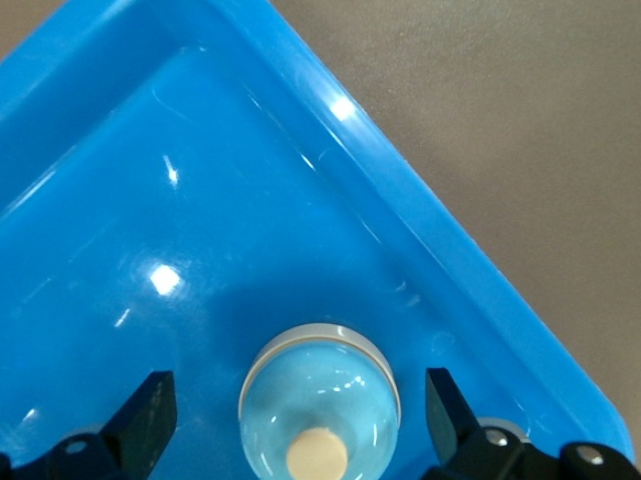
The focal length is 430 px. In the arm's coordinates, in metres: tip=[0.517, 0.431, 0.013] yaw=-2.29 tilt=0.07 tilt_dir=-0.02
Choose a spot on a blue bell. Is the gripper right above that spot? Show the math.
Blue bell: pixel (320, 403)
Spot straight below the gripper: (301, 377)
Gap right in the picture ≈ 0.008 m
Gap up in the picture ≈ -0.001 m
Picture right, in the arm's axes = (cos(yaw), sin(yaw)) = (cos(-2.29), sin(-2.29)) = (-0.659, -0.752)
Picture up, in the arm's axes = (-sin(yaw), cos(yaw)) = (0.752, -0.659)
Move = gap right × picture right + gap up × picture up = 0.008 × (-0.659, -0.752) + (-0.001) × (0.752, -0.659) = (-0.006, -0.005) m
New position = tip + move = (0.517, 0.431) + (-0.006, -0.005) = (0.511, 0.426) m
Distance to move = √((-0.006)² + (-0.005)²) = 0.008 m
Lined up (within 0.02 m)? 0.008 < 0.02, so yes
